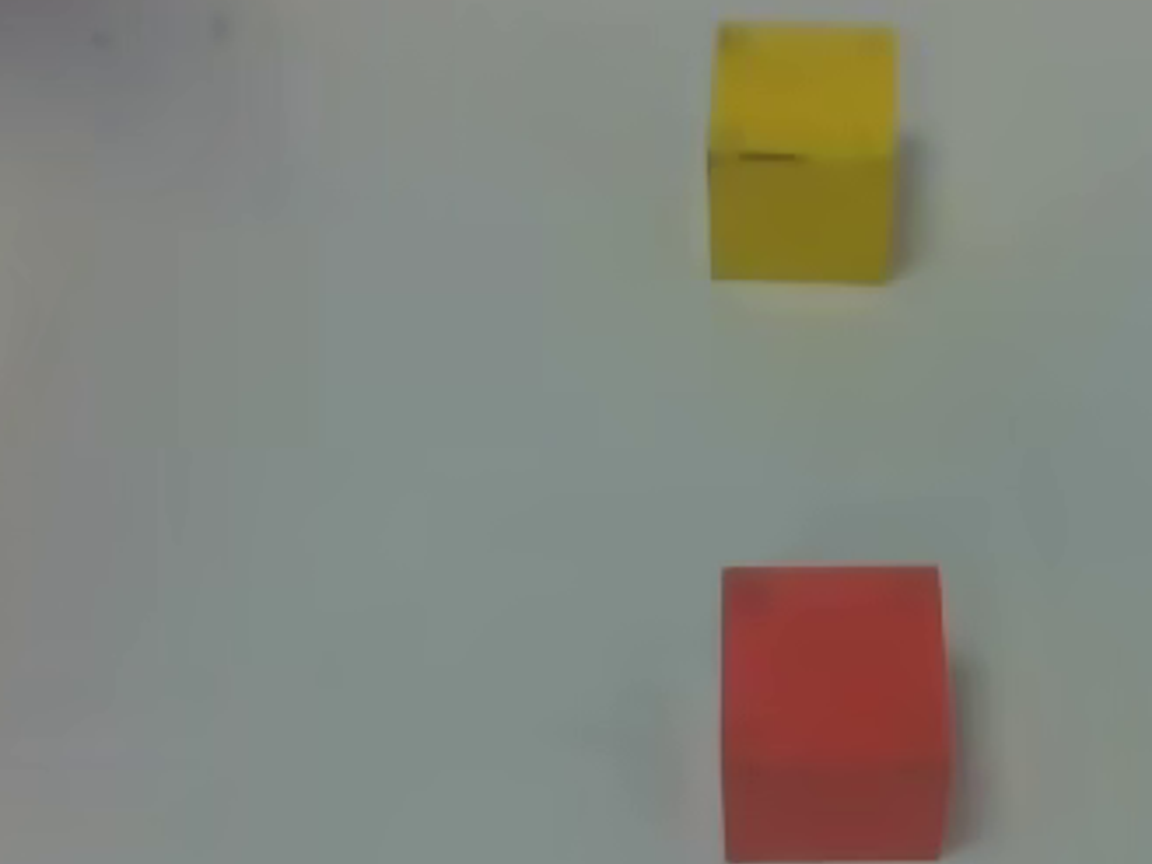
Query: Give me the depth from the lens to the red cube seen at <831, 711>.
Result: 0.367 metres.
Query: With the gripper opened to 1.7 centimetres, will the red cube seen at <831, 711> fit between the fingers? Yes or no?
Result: No.
